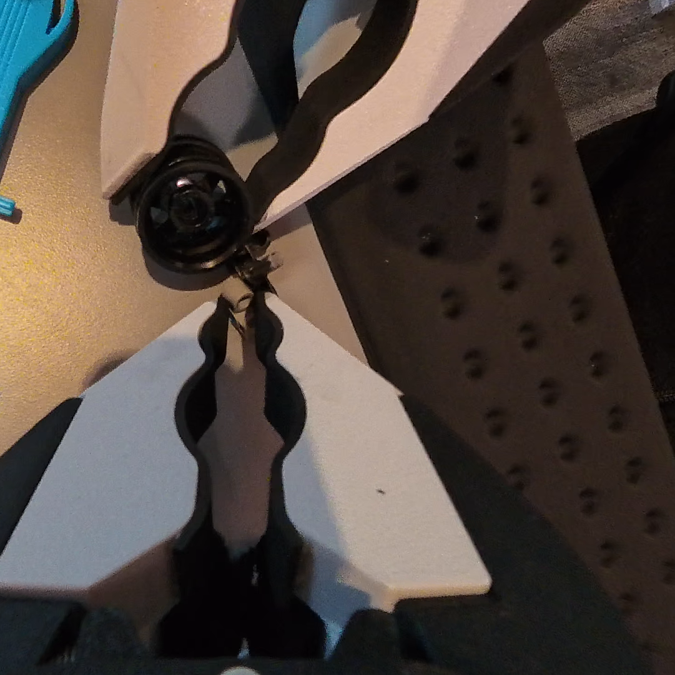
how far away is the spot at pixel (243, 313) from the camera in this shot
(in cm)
15.6 centimetres

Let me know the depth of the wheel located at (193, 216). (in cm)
12.9 centimetres

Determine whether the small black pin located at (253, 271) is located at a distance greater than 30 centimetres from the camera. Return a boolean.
False

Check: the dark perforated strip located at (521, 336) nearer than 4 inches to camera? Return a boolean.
False

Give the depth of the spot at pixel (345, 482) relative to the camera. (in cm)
7.8 centimetres

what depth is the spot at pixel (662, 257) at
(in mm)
278 millimetres

